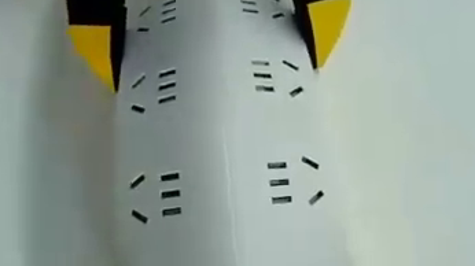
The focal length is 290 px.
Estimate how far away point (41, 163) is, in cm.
13.7
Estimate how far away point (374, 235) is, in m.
0.128
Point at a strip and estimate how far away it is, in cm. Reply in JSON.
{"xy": [221, 204], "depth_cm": 10.1}
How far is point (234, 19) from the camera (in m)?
0.123
